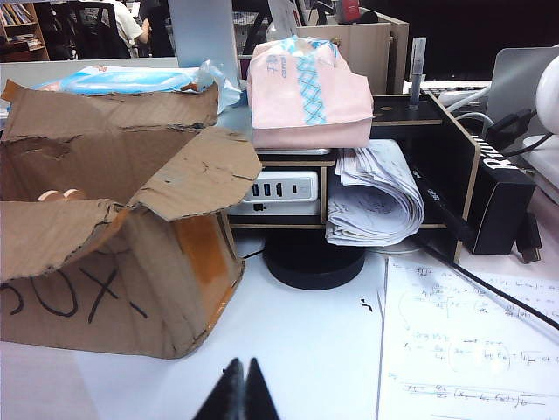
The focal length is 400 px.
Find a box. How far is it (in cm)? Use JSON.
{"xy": [128, 270], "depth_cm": 25.9}
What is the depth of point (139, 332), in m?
0.291
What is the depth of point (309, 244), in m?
0.394
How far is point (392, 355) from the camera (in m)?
0.296
